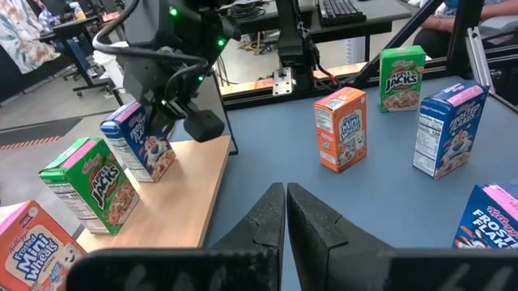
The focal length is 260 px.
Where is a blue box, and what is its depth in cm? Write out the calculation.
Position in the image: (450, 112)
Edges: (432, 175), (458, 83)
Size in the image = sqrt((458 - 432)**2 + (175 - 83)**2) = 96 px
Real size ~ 13.2 cm
Distance = focal length * real size / size in the image = 260 * 13.2 / 96 = 35.8 cm
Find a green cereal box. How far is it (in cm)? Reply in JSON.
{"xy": [83, 176], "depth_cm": 32.2}
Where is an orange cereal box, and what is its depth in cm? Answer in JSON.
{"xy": [341, 109], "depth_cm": 38.2}
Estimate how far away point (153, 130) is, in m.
0.413
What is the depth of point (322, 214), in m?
0.075
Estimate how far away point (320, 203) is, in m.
0.084
